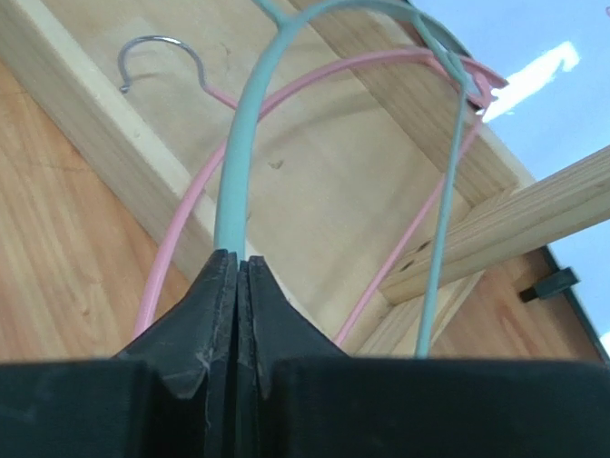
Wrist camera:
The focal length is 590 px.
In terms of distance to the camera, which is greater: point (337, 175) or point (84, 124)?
point (337, 175)

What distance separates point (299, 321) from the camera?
9.9cm

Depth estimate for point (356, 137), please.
43.3cm

